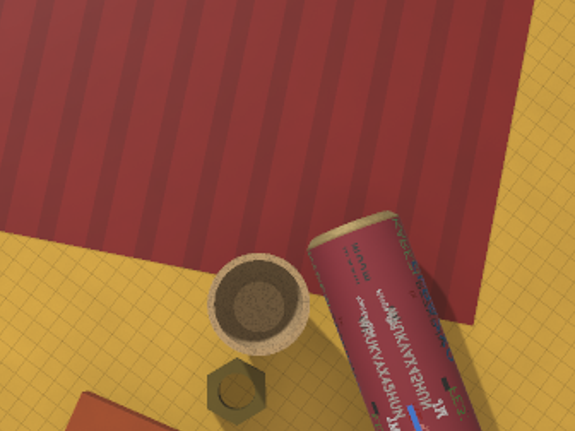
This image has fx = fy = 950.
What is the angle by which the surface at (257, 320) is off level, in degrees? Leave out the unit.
1
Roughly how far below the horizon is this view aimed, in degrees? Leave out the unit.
83
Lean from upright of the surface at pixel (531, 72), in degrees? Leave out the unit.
90
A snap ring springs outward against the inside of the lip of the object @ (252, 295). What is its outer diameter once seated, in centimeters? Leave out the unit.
4.6
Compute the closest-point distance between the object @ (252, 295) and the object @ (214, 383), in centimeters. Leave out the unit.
1.0
